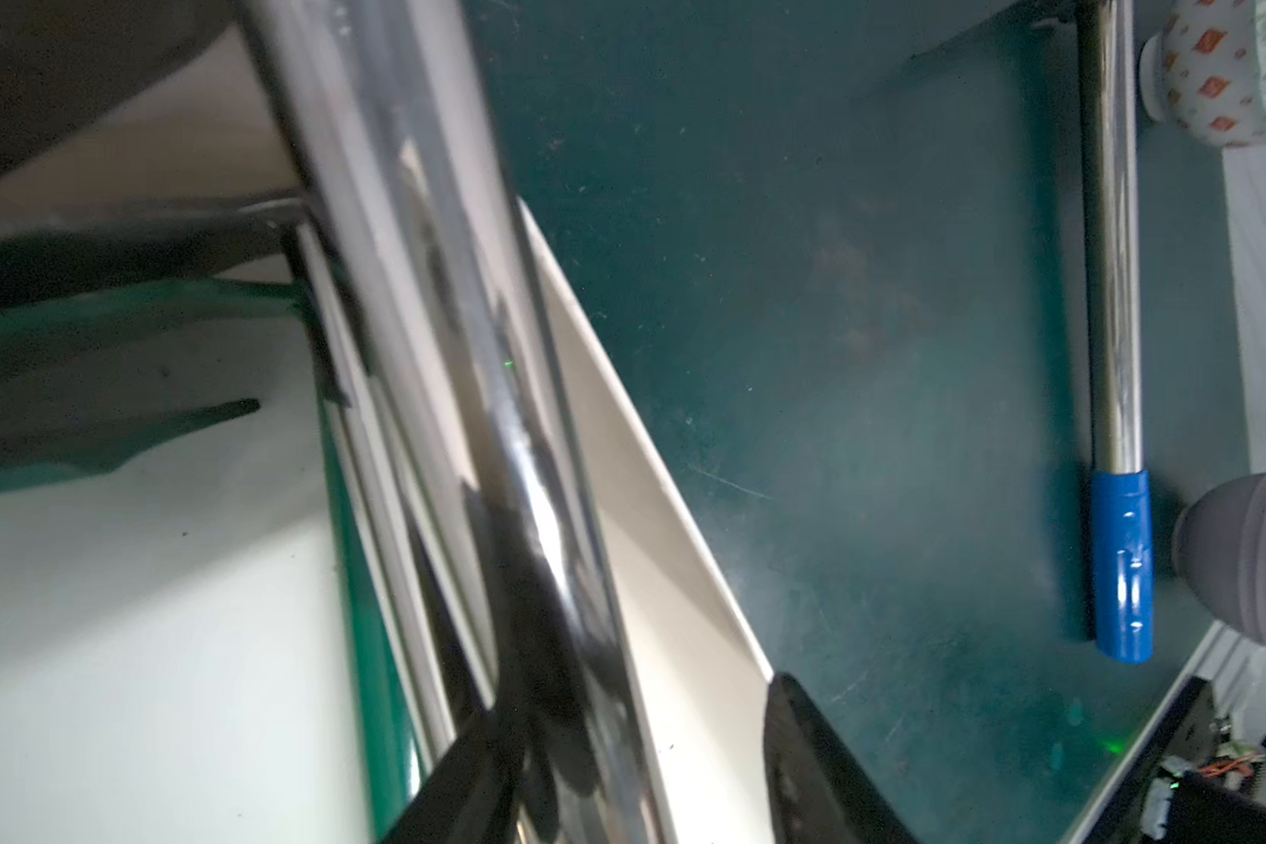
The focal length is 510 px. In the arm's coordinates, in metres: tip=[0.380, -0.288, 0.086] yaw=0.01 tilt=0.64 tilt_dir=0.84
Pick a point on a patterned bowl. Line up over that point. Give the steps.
Patterned bowl: pixel (1233, 66)
Where the gripper would land: (546, 587)
Offset right in the picture ≈ 0.347 m
Offset up in the picture ≈ 0.217 m
Picture right, in the arm's axes = (cos(yaw), sin(yaw)) = (cos(0.01), sin(0.01)) = (1.000, 0.010)
Picture up, in the arm's axes = (-sin(yaw), cos(yaw)) = (-0.010, 1.000)
Move = offset right × picture right + offset up × picture up = 0.347 × (1.000, 0.010) + 0.217 × (-0.010, 1.000) = (0.345, 0.220) m
Target = tip + move = (0.380, -0.288) + (0.345, 0.220) = (0.725, -0.068) m
Distance to move = √(0.345² + 0.220²) = 0.409 m
Lined up to begin with (within 0.02 m)? 0.409 ≥ 0.02, so no
